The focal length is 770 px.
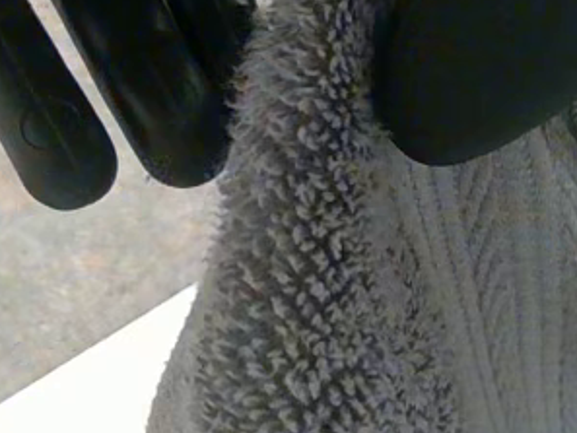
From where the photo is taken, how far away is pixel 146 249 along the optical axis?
64.3 cm

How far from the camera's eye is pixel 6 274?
614 mm

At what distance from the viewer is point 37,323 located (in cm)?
62.9

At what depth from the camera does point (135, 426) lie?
1.579ft

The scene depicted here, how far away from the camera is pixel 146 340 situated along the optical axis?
1.975 ft

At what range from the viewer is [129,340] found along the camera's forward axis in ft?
2.026

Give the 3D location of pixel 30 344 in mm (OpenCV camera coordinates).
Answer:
(-215, 106, 630)

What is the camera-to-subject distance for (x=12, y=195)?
1.977 ft

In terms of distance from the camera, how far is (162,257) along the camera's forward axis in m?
0.648

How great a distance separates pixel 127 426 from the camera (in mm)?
486
